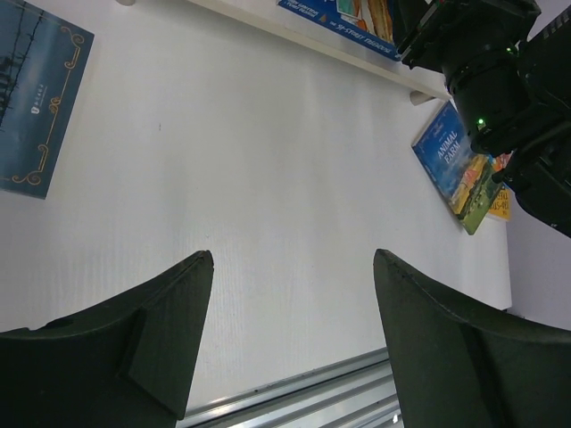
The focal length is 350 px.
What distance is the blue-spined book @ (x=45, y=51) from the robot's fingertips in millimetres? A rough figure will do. Roughly 272 millimeters.
